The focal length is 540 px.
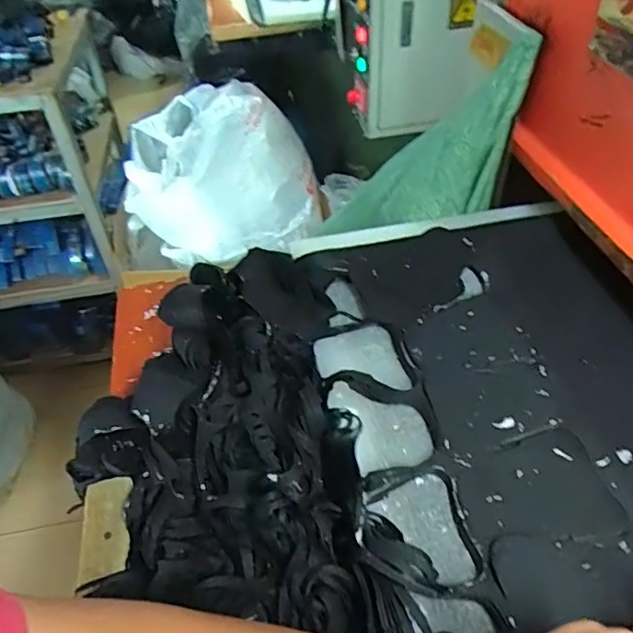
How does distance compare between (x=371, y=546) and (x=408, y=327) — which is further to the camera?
(x=408, y=327)

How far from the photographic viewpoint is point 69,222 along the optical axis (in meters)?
1.420

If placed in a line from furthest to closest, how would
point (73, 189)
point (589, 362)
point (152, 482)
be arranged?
point (73, 189)
point (589, 362)
point (152, 482)

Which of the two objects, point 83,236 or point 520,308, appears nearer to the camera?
point 520,308

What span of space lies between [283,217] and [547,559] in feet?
3.596

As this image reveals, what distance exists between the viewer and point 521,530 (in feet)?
1.431

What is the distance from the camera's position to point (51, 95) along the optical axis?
1110mm

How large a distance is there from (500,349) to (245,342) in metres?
0.266

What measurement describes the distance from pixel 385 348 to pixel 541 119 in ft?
1.253

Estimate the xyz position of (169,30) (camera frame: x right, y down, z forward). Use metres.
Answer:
(-0.622, -1.212, 2.300)

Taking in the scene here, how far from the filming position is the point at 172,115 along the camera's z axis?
1.419 m

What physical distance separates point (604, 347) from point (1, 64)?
119.1cm

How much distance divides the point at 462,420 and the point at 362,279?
218 mm

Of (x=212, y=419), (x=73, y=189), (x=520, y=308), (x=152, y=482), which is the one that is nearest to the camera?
(x=152, y=482)

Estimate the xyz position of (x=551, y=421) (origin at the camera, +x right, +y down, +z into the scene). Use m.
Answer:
(0.217, 0.097, 0.501)

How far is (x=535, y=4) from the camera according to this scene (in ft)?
2.234

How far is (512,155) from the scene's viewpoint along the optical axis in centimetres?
75.9

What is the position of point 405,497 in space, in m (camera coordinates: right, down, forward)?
(0.077, 0.157, 0.471)

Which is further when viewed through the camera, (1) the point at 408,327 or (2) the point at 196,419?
(1) the point at 408,327

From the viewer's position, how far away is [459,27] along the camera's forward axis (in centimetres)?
111.4

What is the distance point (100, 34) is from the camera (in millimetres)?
2501

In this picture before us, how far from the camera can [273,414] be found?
511 millimetres

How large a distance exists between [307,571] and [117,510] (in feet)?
0.540
